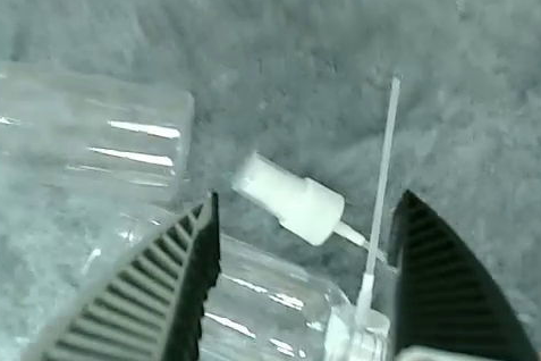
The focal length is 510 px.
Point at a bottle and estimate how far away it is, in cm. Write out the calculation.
Position in the image: (107, 134)
Edge pixels: (40, 178), (58, 72)
Size in pixels = √((58 - 40)² + (178 - 72)²) = 108 px
True size ≈ 4.5 cm
Distance = focal length × true size / size in pixels = 510 × 4.5 / 108 = 21.2 cm
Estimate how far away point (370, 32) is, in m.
0.219
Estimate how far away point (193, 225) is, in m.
0.119
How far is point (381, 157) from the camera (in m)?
0.221
